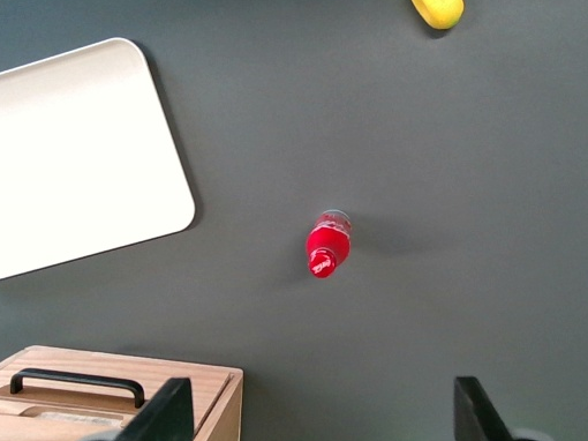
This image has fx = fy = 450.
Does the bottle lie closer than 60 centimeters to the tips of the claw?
yes
